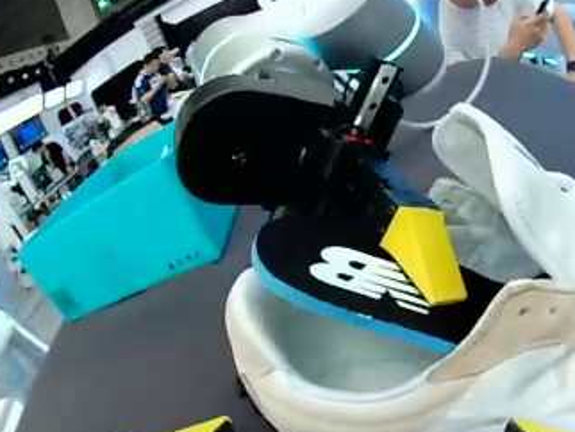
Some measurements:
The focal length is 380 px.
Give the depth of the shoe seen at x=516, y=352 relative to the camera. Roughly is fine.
The shoe seen at x=516, y=352 sits 11 cm from the camera.

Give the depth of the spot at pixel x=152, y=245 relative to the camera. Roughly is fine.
The spot at pixel x=152, y=245 sits 44 cm from the camera.

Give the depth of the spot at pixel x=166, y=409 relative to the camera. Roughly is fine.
The spot at pixel x=166, y=409 sits 28 cm from the camera.

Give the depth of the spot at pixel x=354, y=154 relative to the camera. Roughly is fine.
The spot at pixel x=354, y=154 sits 18 cm from the camera.

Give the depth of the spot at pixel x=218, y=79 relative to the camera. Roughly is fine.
The spot at pixel x=218, y=79 sits 19 cm from the camera.

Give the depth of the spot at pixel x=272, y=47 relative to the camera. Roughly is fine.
The spot at pixel x=272, y=47 sits 26 cm from the camera.

